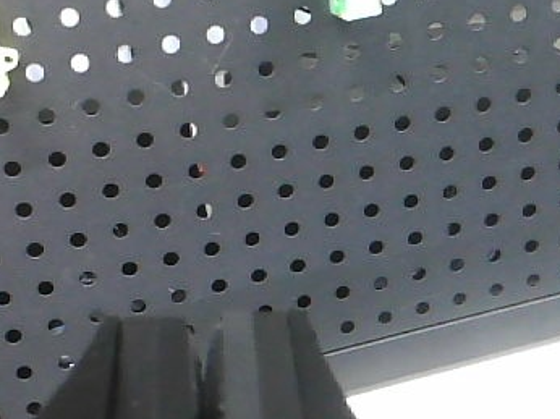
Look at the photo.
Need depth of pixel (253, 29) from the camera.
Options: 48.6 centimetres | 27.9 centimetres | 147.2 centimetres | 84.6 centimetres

27.9 centimetres

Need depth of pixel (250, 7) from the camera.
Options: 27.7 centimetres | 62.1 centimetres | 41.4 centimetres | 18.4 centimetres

27.7 centimetres

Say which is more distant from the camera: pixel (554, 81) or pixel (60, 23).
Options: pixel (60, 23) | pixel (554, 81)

pixel (554, 81)

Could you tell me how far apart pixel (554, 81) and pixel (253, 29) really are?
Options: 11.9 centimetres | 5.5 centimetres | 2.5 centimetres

11.9 centimetres

